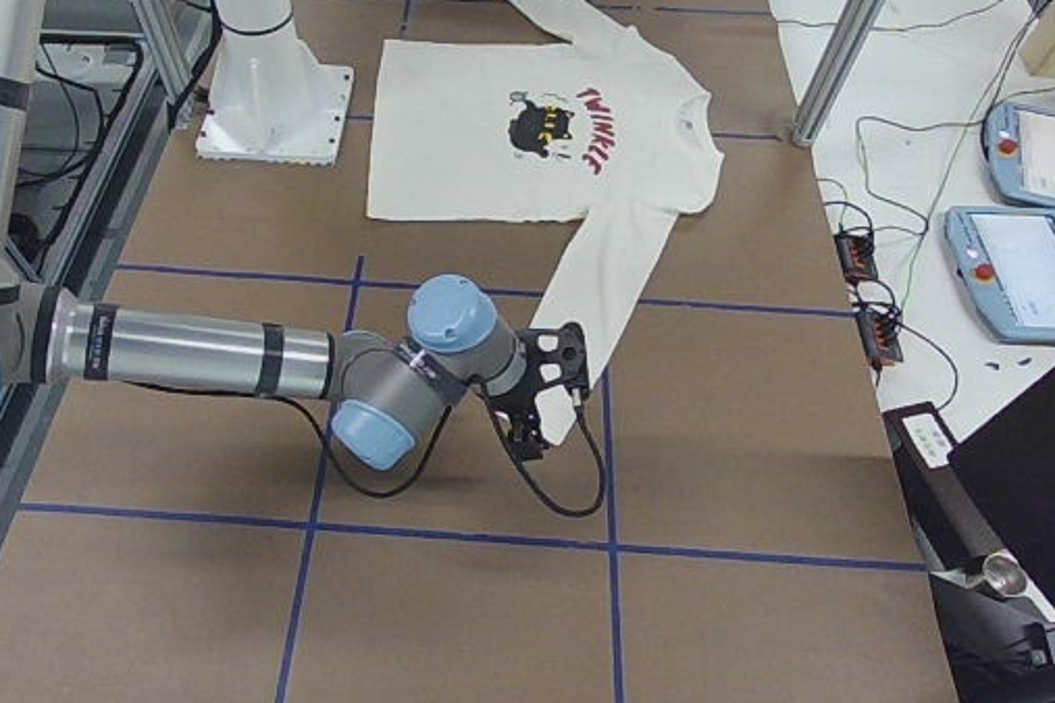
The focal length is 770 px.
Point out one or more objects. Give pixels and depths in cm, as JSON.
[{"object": "small orange circuit board", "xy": [854, 248], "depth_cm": 138.1}]
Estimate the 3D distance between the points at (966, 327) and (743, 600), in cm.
72.0
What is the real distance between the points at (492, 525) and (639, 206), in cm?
62.2
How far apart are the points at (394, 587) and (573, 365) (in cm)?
39.0
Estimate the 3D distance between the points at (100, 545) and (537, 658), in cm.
58.1
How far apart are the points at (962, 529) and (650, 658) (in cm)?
49.7
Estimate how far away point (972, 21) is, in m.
1.85
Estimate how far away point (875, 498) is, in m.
1.04
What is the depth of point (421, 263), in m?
1.28
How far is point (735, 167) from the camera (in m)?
1.41
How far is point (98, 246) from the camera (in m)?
2.37
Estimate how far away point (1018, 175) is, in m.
1.50
